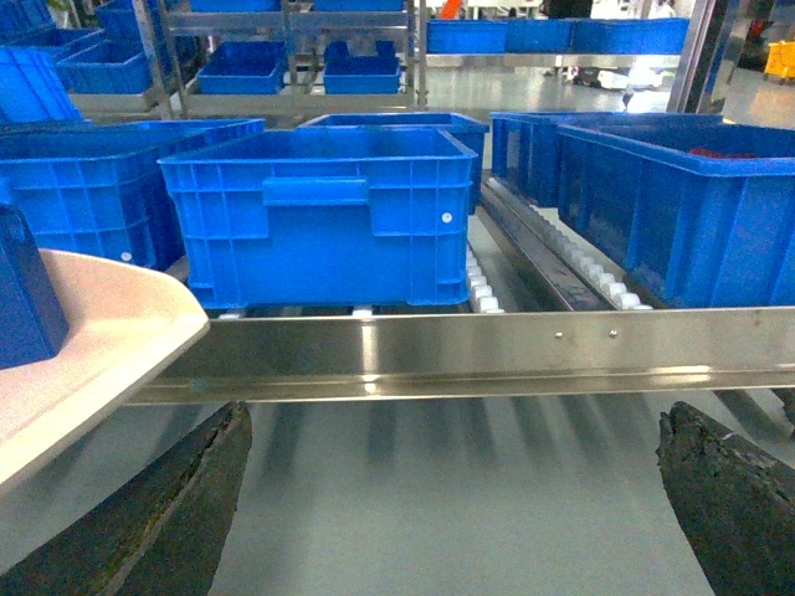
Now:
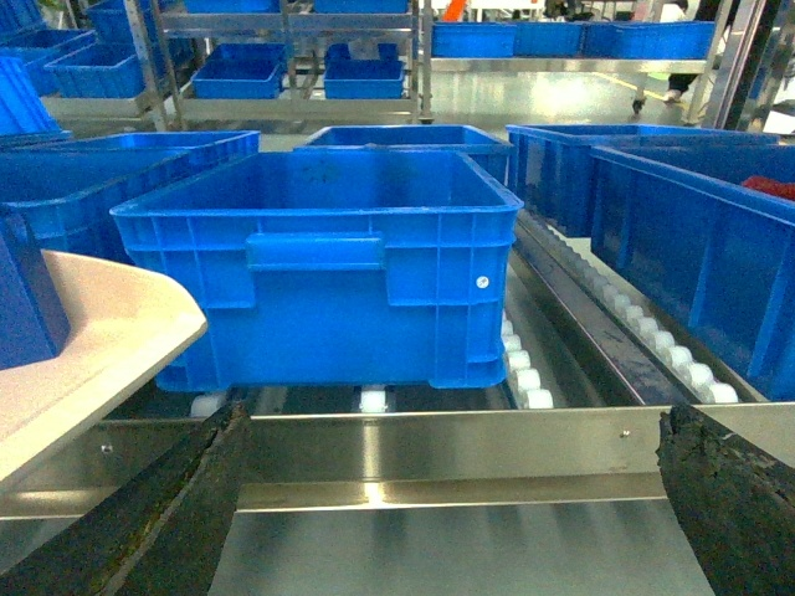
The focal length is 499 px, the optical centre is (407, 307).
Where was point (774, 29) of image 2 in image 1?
[724, 24]
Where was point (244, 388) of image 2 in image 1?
[261, 307]
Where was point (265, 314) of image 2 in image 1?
[276, 244]
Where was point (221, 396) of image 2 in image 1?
[242, 313]
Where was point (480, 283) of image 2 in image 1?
[444, 218]
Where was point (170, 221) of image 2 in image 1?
[204, 168]
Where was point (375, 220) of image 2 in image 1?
[362, 166]
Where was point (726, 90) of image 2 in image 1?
[684, 81]
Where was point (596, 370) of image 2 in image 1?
[544, 296]
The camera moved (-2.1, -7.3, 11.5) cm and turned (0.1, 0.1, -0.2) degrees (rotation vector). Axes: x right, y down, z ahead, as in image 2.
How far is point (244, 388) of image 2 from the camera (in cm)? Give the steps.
Match in image 1: (261, 307)
Lens distortion: small
Without the rotation = (261, 307) rotated by (-0.1, -0.1, 0.2) degrees = (260, 307)
Shift in y = 307 - 388 = -81 px
Pixels from centre = 307 - 307 = 0 px
Depth = (focal length * move down - pixels from centre * move ahead) / shift = (499 * (-7.3) - 0 * 11.5) / (-81) = (-3642.7 - 0) / (-81) = -3642.7 / (-81) = 45.0 cm
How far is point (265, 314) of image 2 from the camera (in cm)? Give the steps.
Match in image 1: (276, 244)
Lens distortion: small
Without the rotation = (276, 244) rotated by (-0.1, -0.1, 0.2) degrees = (275, 244)
Shift in y = 244 - 314 = -70 px
Pixels from centre = 244 - 307 = -63 px
Depth = (focal length * move down - pixels from centre * move ahead) / shift = (499 * (-7.3) - (-63) * 11.5) / (-70) = (-3642.7 - (-724.5)) / (-70) = -2918.2 / (-70) = 41.7 cm
